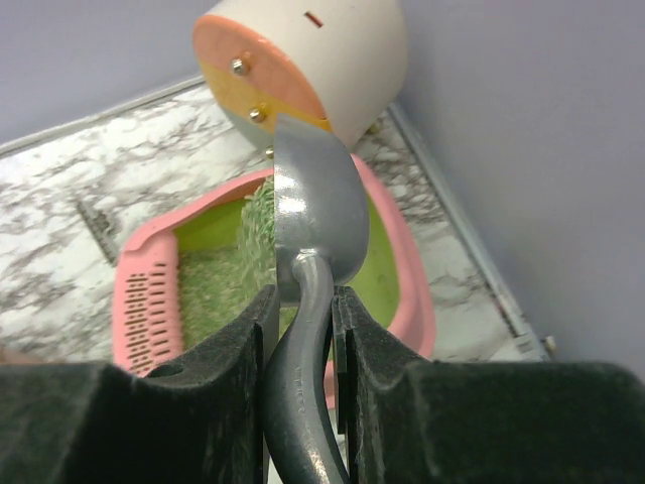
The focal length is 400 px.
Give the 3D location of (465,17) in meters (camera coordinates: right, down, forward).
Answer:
(0.151, -0.242, 0.420)

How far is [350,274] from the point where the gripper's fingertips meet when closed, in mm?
23

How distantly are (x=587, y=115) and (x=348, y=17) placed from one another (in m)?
0.262

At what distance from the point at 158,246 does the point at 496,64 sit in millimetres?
434

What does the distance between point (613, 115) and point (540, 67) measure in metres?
0.081

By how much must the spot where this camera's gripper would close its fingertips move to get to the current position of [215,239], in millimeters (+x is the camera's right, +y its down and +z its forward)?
(-145, -24, 403)

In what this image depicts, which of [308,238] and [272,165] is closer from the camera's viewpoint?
[308,238]

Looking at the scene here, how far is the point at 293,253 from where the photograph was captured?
0.147 meters

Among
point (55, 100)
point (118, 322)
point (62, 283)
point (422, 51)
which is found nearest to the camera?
point (118, 322)

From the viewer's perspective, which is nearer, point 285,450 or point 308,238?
point 285,450

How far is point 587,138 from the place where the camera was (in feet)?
1.061

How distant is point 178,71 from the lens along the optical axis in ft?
2.478

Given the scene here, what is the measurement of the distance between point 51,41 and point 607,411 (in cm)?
84.0

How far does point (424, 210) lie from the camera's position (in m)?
0.575

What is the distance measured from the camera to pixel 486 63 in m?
0.414

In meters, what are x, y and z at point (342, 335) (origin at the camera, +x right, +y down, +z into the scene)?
(0.004, 0.023, 0.098)

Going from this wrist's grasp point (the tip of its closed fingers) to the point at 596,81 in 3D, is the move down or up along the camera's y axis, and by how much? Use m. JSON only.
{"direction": "up", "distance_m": 0.141}

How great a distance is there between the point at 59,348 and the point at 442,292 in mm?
540

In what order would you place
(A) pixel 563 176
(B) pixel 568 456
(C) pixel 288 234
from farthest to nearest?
(A) pixel 563 176 → (C) pixel 288 234 → (B) pixel 568 456

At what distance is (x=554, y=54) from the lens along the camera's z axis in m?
0.322

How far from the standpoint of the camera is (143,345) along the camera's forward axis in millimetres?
445

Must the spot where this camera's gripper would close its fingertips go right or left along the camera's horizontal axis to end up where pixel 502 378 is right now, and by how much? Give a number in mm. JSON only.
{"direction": "right", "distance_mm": 22}

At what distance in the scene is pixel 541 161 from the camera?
0.387m

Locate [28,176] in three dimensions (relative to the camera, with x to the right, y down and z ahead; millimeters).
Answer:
(-535, -121, 710)

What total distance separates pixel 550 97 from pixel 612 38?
72 mm

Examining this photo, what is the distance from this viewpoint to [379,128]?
2.113 ft

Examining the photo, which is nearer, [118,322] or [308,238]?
[308,238]
